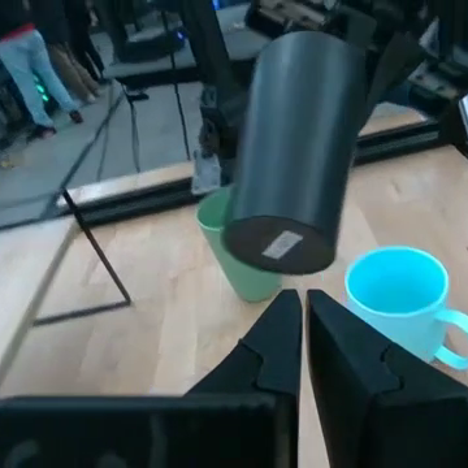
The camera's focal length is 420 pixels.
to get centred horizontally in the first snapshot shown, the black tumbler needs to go left.
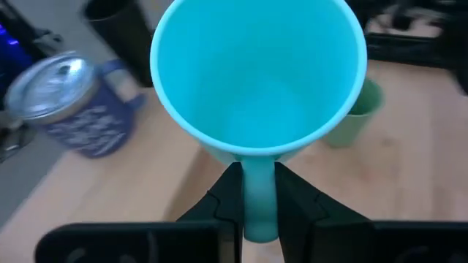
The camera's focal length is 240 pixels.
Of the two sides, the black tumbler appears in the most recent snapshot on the left.
